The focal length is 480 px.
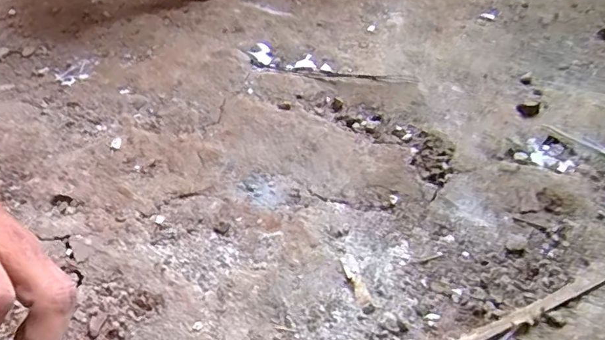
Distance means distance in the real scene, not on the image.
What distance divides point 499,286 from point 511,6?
528mm

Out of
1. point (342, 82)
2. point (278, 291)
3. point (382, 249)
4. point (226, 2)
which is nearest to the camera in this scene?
point (278, 291)

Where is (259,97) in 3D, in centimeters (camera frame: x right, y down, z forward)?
(-5.3, -8.9, 58.3)

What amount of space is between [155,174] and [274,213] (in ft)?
0.45

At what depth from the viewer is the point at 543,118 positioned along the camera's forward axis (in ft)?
1.81

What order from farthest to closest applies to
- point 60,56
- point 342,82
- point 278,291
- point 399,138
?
point 60,56 > point 342,82 > point 399,138 > point 278,291

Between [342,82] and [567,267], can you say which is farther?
[342,82]

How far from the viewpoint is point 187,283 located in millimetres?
398

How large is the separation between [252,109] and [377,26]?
0.885 ft

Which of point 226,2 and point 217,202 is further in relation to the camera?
point 226,2

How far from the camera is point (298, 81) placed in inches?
23.77

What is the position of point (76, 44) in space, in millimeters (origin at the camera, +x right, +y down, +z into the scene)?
(-342, -191, 693)

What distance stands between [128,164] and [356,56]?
33.3cm

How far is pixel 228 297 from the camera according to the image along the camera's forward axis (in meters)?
0.39

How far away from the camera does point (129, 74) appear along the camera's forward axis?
62.8 cm

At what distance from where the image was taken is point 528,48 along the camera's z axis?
69.5 centimetres

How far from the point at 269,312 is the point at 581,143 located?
373 mm

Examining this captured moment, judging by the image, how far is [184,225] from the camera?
44.9cm

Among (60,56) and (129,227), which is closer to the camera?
(129,227)

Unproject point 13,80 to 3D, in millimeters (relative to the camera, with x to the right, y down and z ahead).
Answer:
(-397, -123, 618)

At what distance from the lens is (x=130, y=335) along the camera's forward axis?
36.4cm

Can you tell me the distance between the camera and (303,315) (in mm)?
392

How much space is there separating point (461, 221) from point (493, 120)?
144 millimetres
